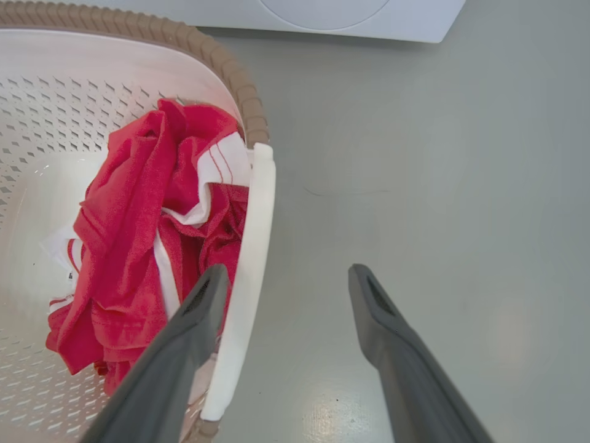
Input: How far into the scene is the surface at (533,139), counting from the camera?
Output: 0.267 m.
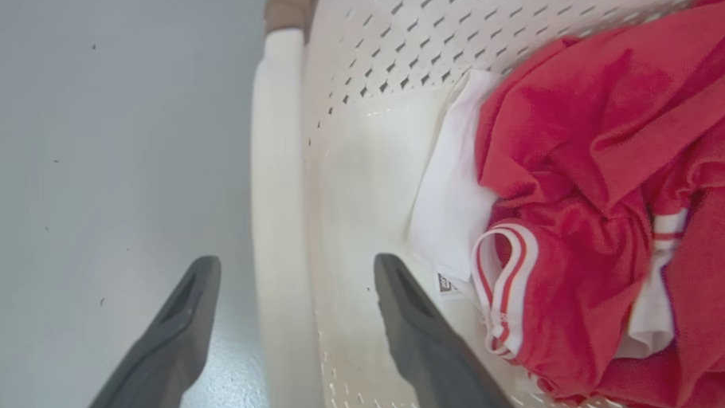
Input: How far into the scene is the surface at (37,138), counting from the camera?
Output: 0.197 m.
